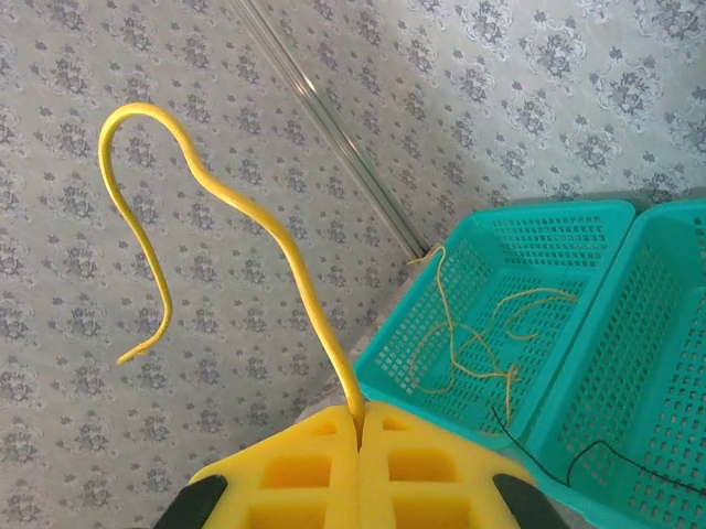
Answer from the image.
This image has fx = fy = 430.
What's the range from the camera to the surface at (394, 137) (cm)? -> 74.9cm.
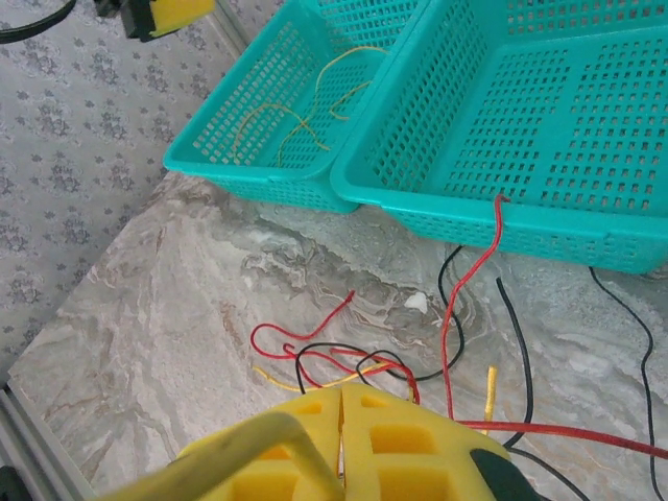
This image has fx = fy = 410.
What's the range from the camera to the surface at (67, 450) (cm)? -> 44.1cm.
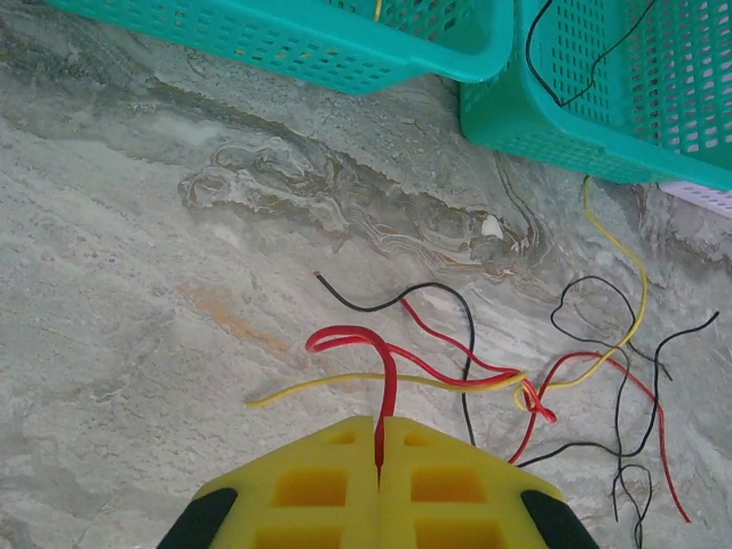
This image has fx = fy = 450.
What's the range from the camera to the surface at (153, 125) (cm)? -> 25.0cm.
